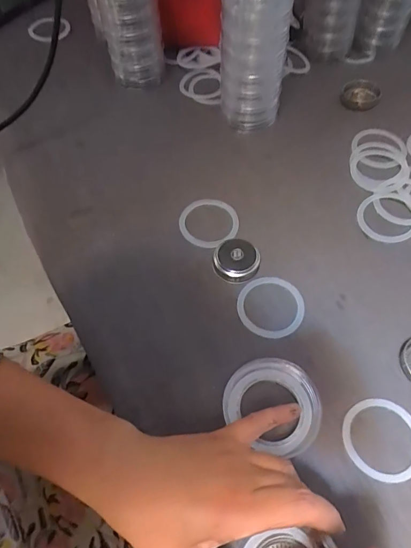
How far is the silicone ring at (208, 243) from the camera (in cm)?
40.8
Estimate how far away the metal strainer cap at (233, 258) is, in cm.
37.5
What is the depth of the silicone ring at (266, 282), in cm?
35.9
